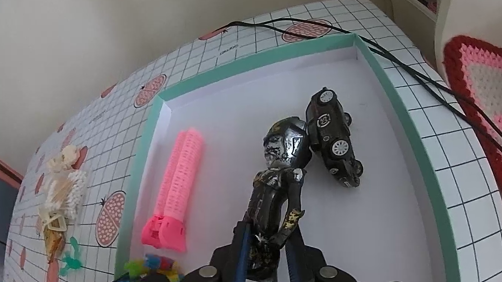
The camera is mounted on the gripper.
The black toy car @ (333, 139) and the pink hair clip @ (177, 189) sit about 12.0 centimetres from each other.
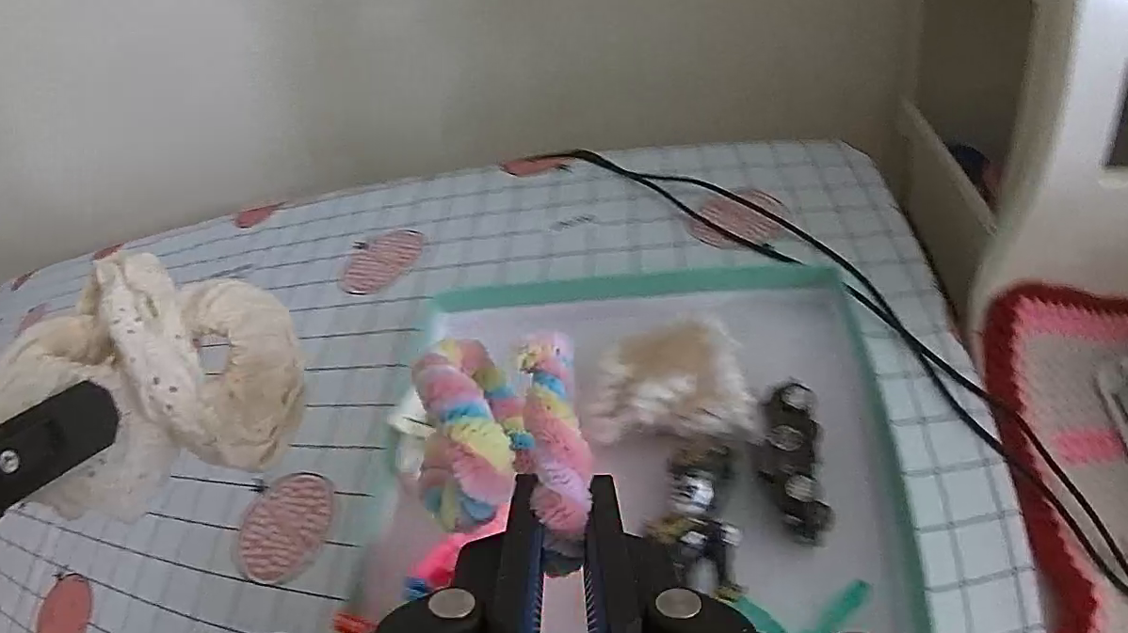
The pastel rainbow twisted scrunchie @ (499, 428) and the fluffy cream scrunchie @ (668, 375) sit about 16.0 centimetres from each other.
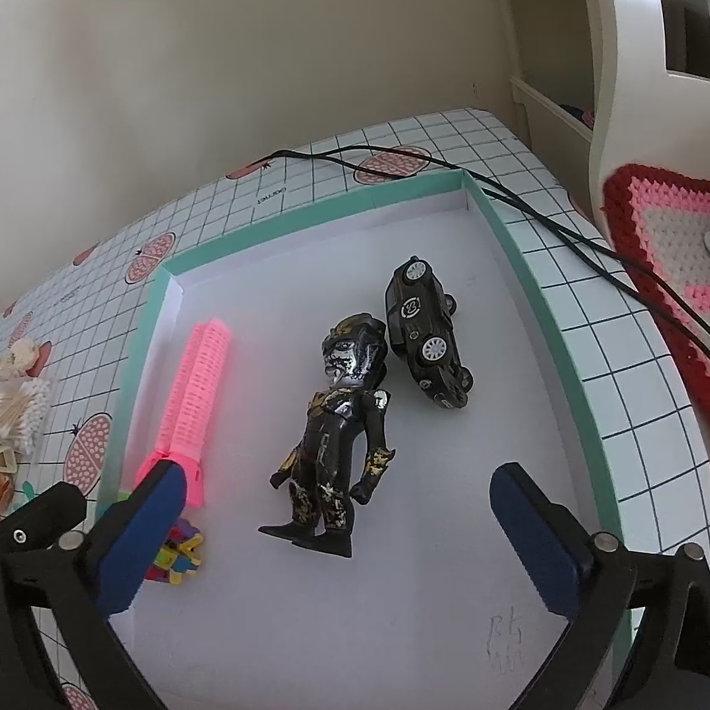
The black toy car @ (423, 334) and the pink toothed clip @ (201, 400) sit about 11.8 centimetres from each other.
